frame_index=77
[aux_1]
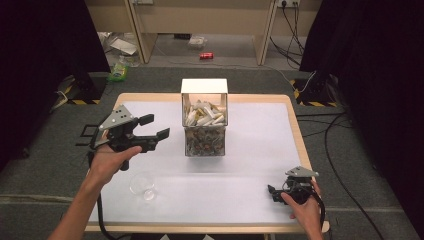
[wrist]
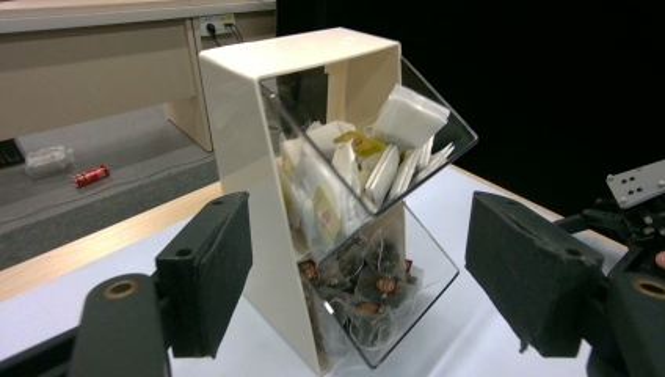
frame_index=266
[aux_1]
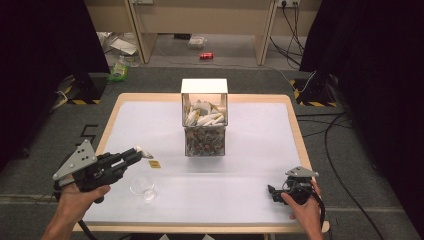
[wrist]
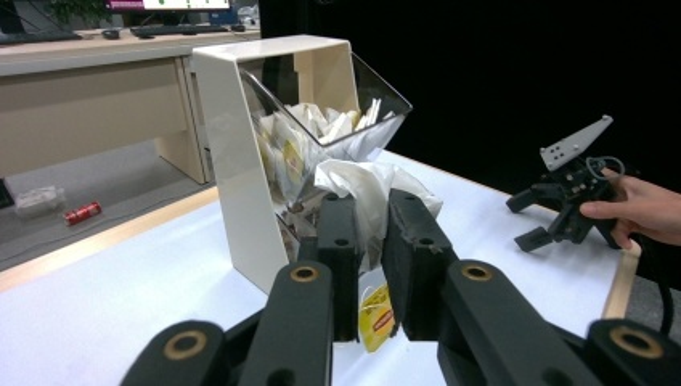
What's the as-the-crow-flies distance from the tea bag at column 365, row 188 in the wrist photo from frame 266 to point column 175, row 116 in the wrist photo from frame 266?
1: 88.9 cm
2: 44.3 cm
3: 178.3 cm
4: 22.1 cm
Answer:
3
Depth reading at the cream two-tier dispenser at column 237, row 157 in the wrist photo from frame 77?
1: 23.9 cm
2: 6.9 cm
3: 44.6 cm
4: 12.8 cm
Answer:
1
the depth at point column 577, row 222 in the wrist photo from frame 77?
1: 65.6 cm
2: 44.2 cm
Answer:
2
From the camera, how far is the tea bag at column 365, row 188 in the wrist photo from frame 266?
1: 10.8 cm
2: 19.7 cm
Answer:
1
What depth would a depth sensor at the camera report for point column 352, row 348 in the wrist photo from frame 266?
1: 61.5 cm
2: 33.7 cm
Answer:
2
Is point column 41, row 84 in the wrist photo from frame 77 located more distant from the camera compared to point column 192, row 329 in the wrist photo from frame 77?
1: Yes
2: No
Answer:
1
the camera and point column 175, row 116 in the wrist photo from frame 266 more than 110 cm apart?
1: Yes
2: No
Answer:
1
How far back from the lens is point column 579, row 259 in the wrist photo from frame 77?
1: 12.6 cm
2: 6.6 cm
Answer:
2
